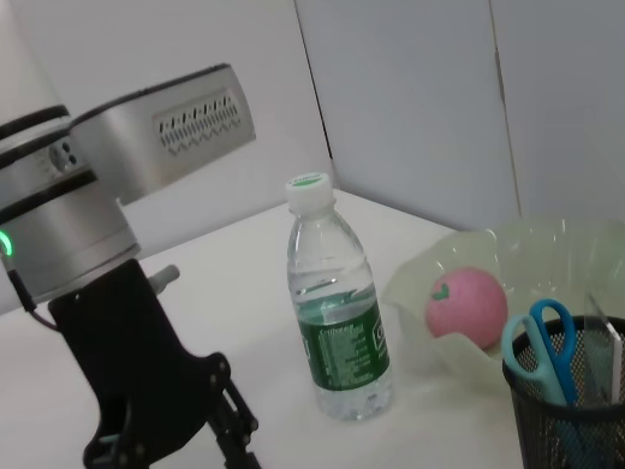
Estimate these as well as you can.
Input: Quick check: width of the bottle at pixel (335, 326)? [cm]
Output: 5.8 centimetres
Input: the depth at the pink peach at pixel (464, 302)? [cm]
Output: 55.4 centimetres
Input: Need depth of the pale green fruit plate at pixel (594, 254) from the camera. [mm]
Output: 608 millimetres
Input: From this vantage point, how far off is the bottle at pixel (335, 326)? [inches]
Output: 19.6 inches
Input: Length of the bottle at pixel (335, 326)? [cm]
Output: 18.1 centimetres
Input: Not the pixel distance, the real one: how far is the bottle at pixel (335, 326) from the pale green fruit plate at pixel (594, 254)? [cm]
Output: 24.0 centimetres
